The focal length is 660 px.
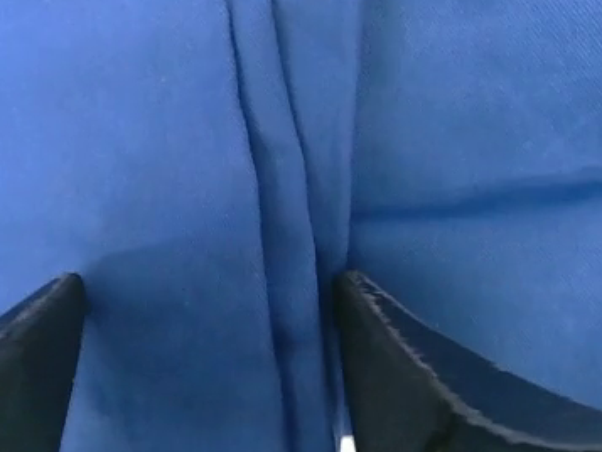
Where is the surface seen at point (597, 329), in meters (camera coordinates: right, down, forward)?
(0.065, 0.022, 0.151)

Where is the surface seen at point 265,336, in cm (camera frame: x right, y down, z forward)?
(-0.8, 2.4, 14.8)

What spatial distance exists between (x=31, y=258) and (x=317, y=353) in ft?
0.24

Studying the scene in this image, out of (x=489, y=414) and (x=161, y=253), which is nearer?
(x=489, y=414)

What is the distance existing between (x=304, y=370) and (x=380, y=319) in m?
0.04

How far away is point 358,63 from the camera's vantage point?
142 mm

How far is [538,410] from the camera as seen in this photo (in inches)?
3.03

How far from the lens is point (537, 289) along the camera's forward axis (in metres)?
0.15

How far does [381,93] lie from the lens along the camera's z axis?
150mm

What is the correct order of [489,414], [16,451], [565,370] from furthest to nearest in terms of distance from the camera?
[565,370], [16,451], [489,414]

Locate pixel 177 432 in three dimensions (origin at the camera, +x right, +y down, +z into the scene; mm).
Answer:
(-29, 49, 158)

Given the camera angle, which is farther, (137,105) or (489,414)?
(137,105)

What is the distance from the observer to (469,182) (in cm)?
15.1

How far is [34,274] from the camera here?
6.21 inches

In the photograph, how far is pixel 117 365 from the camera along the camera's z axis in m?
0.16

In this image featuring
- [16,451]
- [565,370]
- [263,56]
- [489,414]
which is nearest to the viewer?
[489,414]

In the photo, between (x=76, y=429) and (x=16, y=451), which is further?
(x=76, y=429)

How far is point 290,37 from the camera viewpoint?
13.8 centimetres

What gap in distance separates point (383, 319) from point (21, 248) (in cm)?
9.4

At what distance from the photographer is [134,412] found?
15.9cm

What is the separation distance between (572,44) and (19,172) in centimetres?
12.6

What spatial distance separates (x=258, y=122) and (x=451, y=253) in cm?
5.4

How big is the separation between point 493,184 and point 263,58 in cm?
5.9
